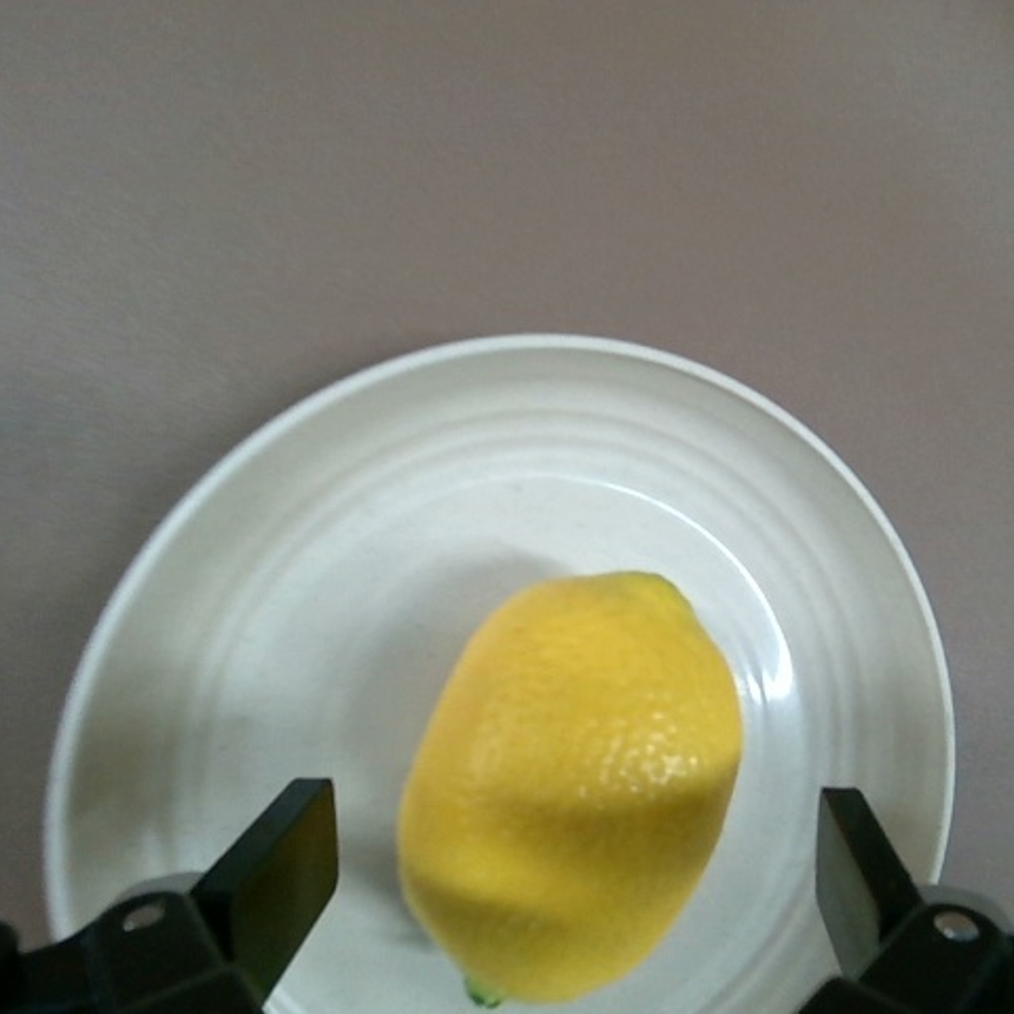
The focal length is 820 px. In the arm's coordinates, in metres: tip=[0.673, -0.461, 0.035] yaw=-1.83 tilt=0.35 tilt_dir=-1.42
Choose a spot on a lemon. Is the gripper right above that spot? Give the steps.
Lemon: pixel (573, 776)
Where the gripper would land: (578, 825)
Gap right in the picture ≈ -0.008 m
Gap up in the picture ≈ 0.017 m
Picture right, in the arm's axes = (cos(yaw), sin(yaw)) = (cos(-1.83), sin(-1.83)) = (-0.256, -0.967)
Picture up, in the arm's axes = (-sin(yaw), cos(yaw)) = (0.967, -0.256)
Move = gap right * picture right + gap up * picture up = -0.008 * (-0.256, -0.967) + 0.017 * (0.967, -0.256) = (0.018, 0.003) m
New position = tip + move = (0.673, -0.461) + (0.018, 0.003) = (0.691, -0.458) m
Length of the move = sqrt(0.018^2 + 0.003^2) = 0.018 m
Lined up (within 0.02 m)? 0.018 < 0.02, so yes
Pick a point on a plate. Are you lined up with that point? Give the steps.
Plate: pixel (277, 643)
Where the gripper would land: (578, 825)
Gap right in the picture ≈ -0.058 m
Gap up in the picture ≈ 0.036 m
Picture right, in the arm's axes = (cos(yaw), sin(yaw)) = (cos(-1.83), sin(-1.83)) = (-0.256, -0.967)
Picture up, in the arm's axes = (-sin(yaw), cos(yaw)) = (0.967, -0.256)
Move = gap right * picture right + gap up * picture up = -0.058 * (-0.256, -0.967) + 0.036 * (0.967, -0.256) = (0.050, 0.047) m
New position = tip + move = (0.673, -0.461) + (0.050, 0.047) = (0.723, -0.414) m
Length of the move = sqrt(0.050^2 + 0.047^2) = 0.069 m
Lined up (within 0.02 m)? 0.069 >= 0.02, so no
